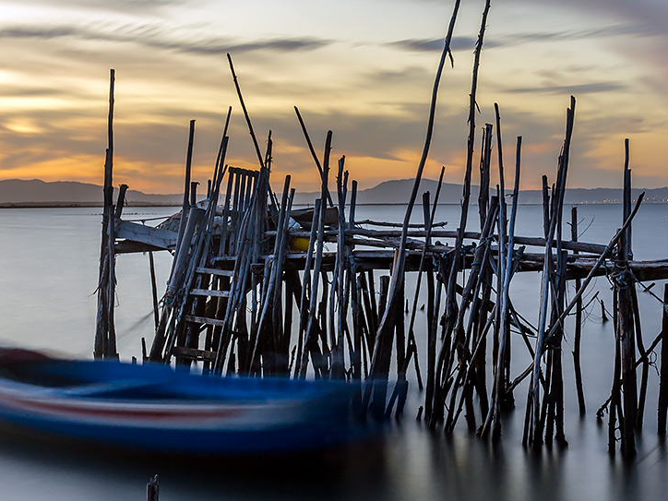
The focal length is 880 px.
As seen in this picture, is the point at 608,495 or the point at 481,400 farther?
the point at 481,400

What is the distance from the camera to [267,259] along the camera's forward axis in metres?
11.6

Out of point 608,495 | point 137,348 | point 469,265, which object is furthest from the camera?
point 137,348

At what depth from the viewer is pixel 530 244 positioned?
1058 cm

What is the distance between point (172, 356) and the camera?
12.3m

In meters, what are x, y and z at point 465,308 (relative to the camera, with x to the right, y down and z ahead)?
(1.49, 0.67, 9.86)

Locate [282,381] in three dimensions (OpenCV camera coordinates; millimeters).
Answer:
(-486, 1334, 9224)

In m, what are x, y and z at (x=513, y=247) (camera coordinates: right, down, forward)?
(2.05, -0.02, 9.85)

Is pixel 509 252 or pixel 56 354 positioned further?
pixel 56 354

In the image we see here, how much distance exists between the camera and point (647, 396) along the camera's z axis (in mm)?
13158

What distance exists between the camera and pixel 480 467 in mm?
9640

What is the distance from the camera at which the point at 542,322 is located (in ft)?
30.3

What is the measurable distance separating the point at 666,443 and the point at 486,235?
3423mm

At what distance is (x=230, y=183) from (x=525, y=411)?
4915 millimetres

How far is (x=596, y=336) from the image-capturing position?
62.3 feet

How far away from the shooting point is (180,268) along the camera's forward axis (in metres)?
12.2

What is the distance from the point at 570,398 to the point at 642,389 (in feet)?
10.0

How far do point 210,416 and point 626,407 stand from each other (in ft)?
14.5

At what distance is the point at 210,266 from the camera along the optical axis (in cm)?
1229

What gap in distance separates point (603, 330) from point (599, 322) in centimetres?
111

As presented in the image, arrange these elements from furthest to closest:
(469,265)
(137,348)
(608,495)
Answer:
1. (137,348)
2. (469,265)
3. (608,495)

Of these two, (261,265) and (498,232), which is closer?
(498,232)

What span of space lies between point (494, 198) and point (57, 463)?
558 cm
